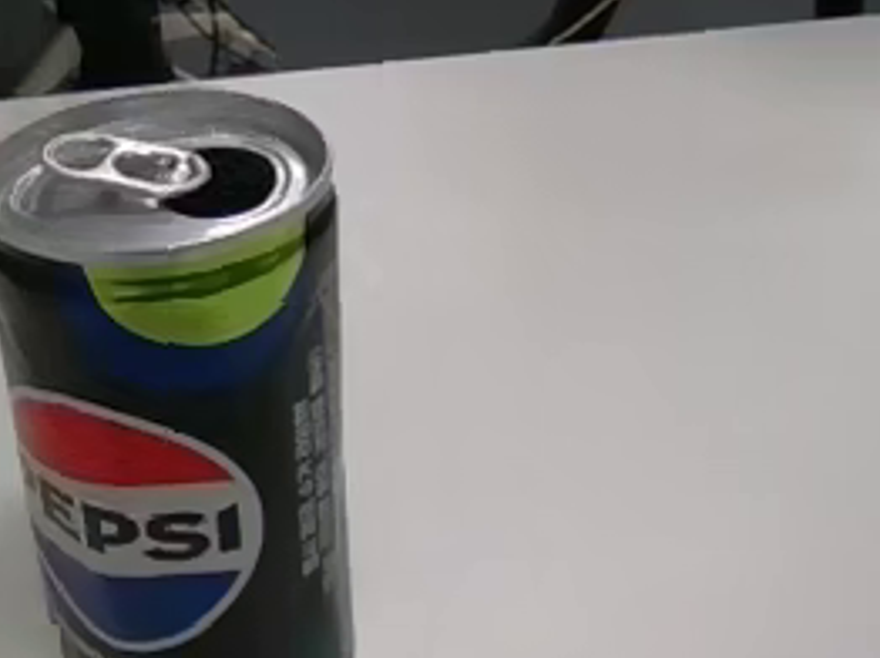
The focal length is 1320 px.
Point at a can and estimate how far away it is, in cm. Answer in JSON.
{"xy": [169, 317], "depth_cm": 17.7}
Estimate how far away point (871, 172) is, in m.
0.41
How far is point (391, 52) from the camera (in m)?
2.77
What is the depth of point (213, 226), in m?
0.18
